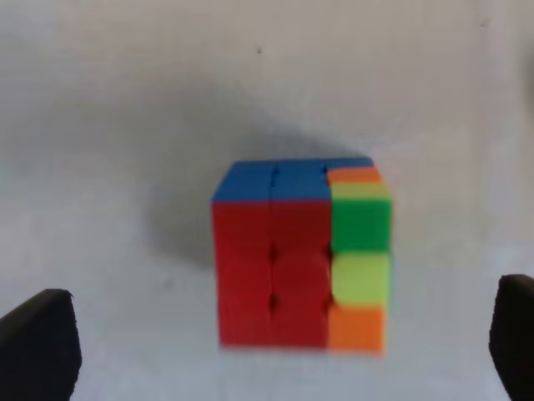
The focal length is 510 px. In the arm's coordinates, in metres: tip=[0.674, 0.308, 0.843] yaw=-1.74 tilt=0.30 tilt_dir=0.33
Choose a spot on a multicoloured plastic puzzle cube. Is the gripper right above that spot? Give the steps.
Multicoloured plastic puzzle cube: pixel (303, 225)
Spot straight below the gripper: (297, 276)
Gap right in the image ≈ 0.002 m
Gap up in the image ≈ 0.016 m
Image right, in the arm's axes = (cos(yaw), sin(yaw)) = (cos(-1.74), sin(-1.74)) = (-0.168, -0.986)
Image up, in the arm's axes = (-sin(yaw), cos(yaw)) = (0.986, -0.168)
Move = gap right × image right + gap up × image up = 0.002 × (-0.168, -0.986) + 0.016 × (0.986, -0.168) = (0.015, -0.005) m
New position = tip + move = (0.674, 0.308) + (0.015, -0.005) = (0.689, 0.303) m
Distance to move = √(0.015² + (-0.005)²) = 0.016 m
Lined up (within 0.02 m)? 0.016 < 0.02, so yes
